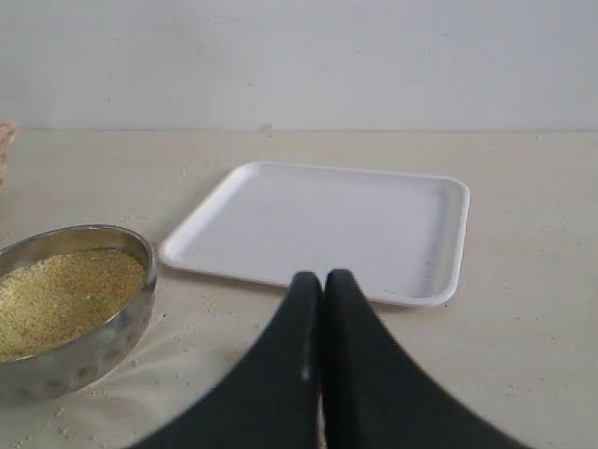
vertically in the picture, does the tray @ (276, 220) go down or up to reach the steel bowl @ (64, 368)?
down

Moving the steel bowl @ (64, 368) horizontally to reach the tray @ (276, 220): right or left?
right

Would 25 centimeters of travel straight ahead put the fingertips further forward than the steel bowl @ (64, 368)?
Yes.

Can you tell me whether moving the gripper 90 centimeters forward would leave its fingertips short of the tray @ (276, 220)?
No.

